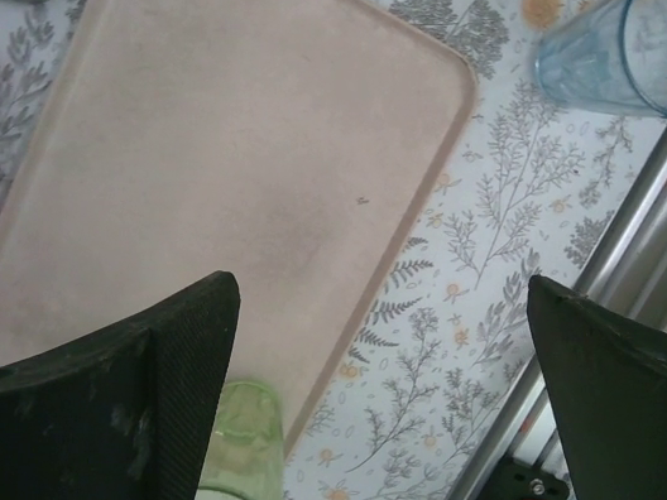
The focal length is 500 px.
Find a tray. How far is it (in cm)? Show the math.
Position in the image: (245, 120)
Edges: (40, 120), (391, 264)
Size in pixels = sqrt((391 - 40)^2 + (264 - 120)^2) = 379 px
Physical size: about 27.2 cm
Depth = focal length * physical size / size in pixels = 500 * 27.2 / 379 = 35.9 cm
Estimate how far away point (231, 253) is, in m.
0.376
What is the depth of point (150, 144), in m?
0.357
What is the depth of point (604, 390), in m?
0.096
